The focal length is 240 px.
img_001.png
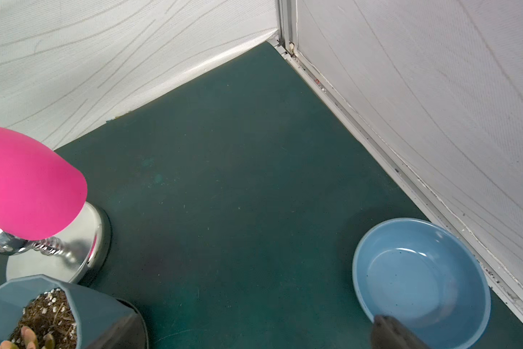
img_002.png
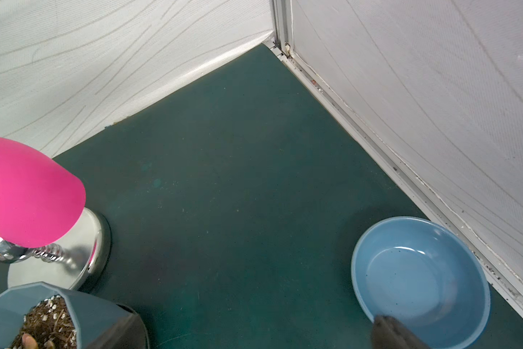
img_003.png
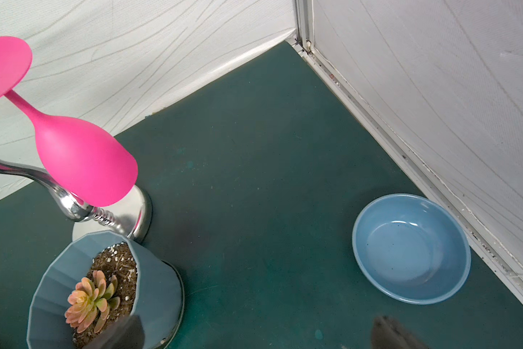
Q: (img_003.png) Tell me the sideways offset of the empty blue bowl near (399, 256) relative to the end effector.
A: Right 19.1 cm.
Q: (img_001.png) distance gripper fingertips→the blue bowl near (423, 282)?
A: Roughly 26.2 cm.
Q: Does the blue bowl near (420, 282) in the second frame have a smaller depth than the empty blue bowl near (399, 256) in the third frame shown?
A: Yes.
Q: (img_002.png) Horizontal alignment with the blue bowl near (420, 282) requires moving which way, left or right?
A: Right.
